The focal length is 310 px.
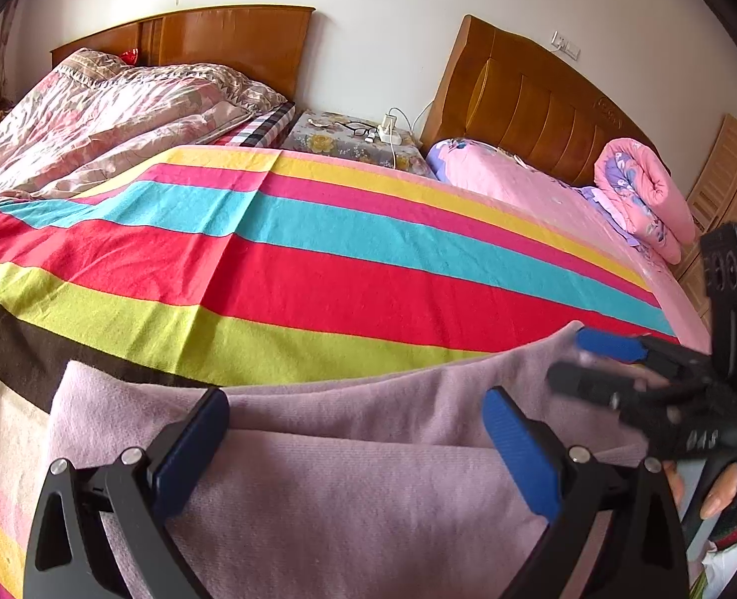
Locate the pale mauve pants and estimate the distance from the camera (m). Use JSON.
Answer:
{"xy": [358, 475], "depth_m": 0.094}

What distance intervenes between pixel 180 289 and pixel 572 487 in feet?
0.641

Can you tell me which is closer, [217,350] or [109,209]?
[217,350]

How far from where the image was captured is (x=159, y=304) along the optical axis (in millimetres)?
142

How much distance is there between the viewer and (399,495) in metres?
0.094

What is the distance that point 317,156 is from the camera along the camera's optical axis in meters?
0.314

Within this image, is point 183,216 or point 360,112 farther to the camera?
point 360,112

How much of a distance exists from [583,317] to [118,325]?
1.209 ft

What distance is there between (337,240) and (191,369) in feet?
0.444

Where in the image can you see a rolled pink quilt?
(647, 191)

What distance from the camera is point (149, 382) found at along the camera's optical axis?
112 mm

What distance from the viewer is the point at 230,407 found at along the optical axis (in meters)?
0.105

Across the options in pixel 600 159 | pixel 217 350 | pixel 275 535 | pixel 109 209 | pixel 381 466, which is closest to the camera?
pixel 275 535

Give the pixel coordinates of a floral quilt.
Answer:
(108, 116)

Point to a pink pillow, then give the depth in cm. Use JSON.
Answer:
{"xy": [498, 171], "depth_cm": 87.2}

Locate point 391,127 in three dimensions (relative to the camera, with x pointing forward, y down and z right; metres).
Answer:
(1.075, -0.669, 0.097)

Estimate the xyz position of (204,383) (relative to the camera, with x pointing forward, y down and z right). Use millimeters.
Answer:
(124, 39, -75)

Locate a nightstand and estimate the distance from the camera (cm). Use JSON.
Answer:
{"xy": [352, 137], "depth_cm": 100.0}

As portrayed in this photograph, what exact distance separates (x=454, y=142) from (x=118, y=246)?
1202 mm

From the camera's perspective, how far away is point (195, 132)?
66.9 centimetres

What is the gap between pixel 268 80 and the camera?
102.3cm

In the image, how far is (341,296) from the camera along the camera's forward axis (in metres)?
0.186

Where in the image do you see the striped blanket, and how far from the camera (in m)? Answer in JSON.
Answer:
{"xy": [307, 285], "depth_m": 0.184}
